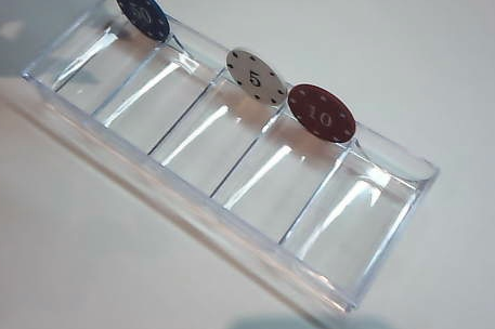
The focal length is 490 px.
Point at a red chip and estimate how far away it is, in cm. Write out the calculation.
Position in the image: (318, 110)
Edges: (295, 87), (348, 139)
Size in pixels = √((348 − 295)² + (139 − 87)²) = 74 px
Actual size ≈ 3.7 cm
Depth = focal length × actual size / size in pixels = 490 × 3.7 / 74 = 24.5 cm
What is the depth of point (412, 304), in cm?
22.5
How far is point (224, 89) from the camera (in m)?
0.282
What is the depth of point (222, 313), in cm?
22.8
